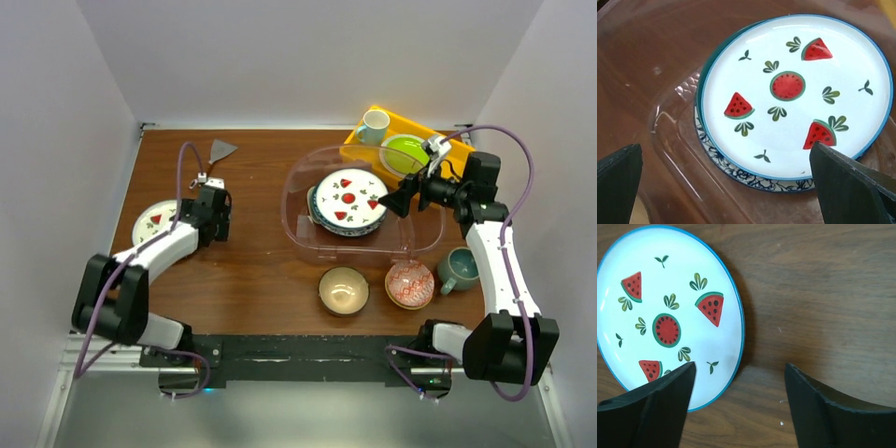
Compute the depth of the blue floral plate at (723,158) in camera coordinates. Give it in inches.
13.2 inches.
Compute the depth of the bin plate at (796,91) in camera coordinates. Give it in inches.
13.0 inches.
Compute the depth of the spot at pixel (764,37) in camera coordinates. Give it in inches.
14.5 inches.
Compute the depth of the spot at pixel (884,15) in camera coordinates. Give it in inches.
11.7 inches.
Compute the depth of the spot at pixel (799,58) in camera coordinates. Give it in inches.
13.7 inches.
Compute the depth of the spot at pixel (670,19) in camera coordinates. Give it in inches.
14.6 inches.
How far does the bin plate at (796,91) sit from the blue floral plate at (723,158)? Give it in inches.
4.4 inches.
